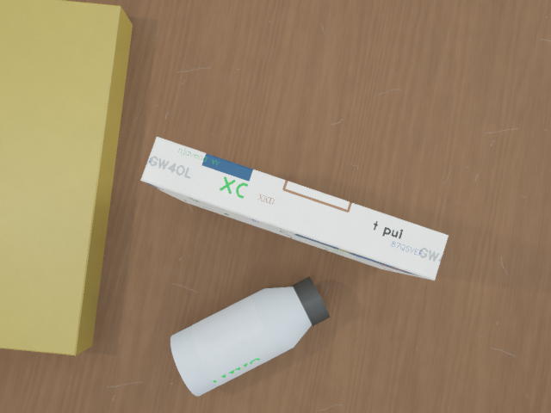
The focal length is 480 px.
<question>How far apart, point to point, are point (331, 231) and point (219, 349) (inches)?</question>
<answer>4.7</answer>
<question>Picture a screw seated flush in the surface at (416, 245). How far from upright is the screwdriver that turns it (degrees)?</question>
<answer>0</answer>
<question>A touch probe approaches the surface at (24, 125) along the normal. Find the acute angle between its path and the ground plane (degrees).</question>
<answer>90</answer>
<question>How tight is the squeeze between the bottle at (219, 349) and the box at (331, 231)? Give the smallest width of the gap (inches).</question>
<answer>0.8</answer>
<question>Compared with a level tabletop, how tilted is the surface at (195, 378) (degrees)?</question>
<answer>20</answer>
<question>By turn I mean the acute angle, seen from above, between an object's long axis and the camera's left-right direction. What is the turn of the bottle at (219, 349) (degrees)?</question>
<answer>27</answer>
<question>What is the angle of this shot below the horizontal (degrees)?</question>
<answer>85</answer>
